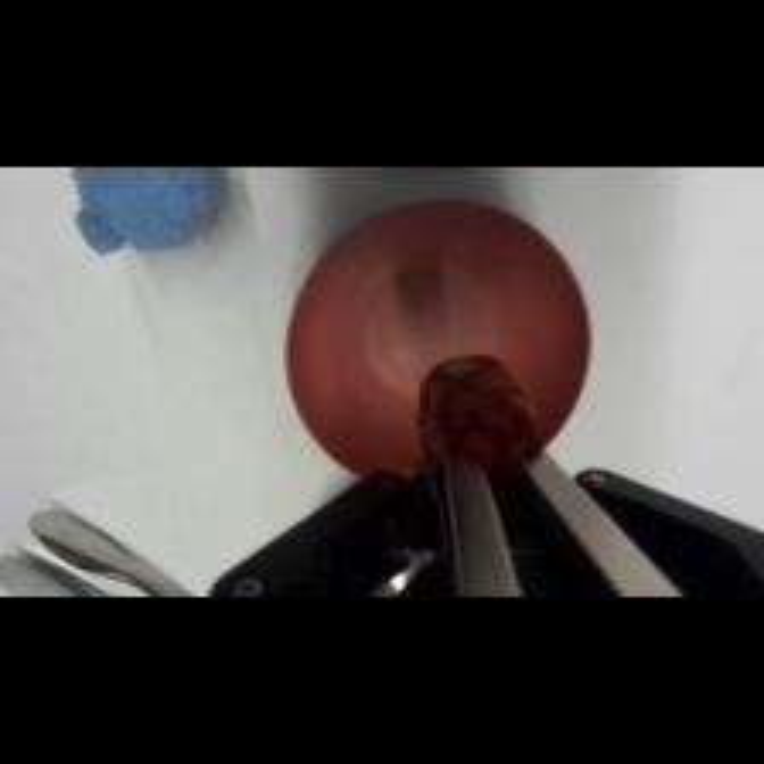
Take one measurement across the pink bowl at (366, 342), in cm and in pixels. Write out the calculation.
Real size ≈ 16.8 cm
Opposite edges: (288, 362), (586, 301)
Size in the image = √((586 - 288)² + (362 - 301)²) = 304 px
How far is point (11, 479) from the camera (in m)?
0.33
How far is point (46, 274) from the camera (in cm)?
27.3
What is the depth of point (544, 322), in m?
0.26
